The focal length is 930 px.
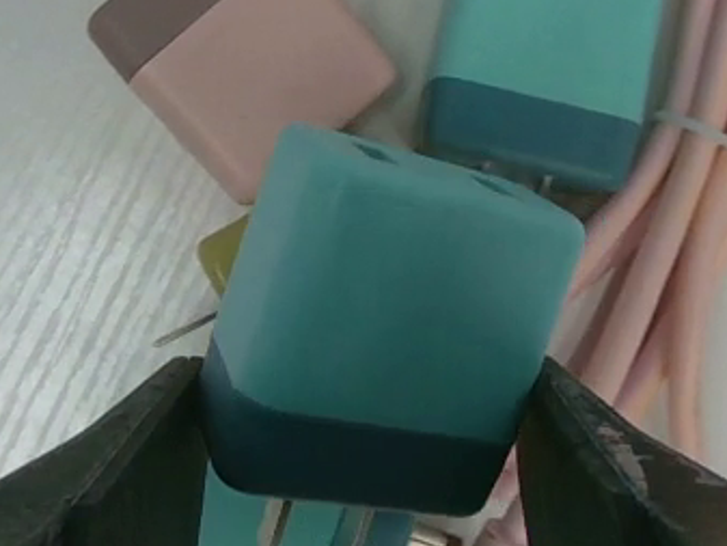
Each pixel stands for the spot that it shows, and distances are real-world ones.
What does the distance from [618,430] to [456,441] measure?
0.027 meters

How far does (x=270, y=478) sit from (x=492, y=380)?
3.3cm

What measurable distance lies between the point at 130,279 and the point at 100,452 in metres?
0.097

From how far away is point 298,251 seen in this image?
0.117 meters

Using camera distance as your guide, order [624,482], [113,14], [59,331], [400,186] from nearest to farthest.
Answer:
1. [624,482]
2. [400,186]
3. [113,14]
4. [59,331]

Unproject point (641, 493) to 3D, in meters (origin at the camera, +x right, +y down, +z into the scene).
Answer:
(0.027, 0.021, 0.090)

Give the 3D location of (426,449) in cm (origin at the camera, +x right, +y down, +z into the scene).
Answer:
(0.9, 2.5, 13.0)

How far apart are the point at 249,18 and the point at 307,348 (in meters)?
0.077

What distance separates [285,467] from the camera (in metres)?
0.127

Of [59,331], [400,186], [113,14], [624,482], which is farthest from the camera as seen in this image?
[59,331]

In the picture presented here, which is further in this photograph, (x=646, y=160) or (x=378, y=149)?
(x=646, y=160)

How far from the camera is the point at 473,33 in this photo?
175mm

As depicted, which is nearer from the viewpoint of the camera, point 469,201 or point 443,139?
point 469,201

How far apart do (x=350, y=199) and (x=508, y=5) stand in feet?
0.255

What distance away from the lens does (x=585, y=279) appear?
18.2 centimetres

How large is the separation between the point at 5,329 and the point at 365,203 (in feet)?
0.367

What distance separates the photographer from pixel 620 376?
18.1cm

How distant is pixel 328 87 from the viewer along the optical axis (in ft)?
0.571

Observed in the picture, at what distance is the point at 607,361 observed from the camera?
0.593 ft

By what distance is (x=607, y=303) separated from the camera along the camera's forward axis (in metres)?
0.187

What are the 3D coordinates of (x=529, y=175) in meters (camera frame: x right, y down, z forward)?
(0.032, -0.019, 0.180)

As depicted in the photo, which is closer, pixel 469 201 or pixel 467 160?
pixel 469 201

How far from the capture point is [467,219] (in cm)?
11.9
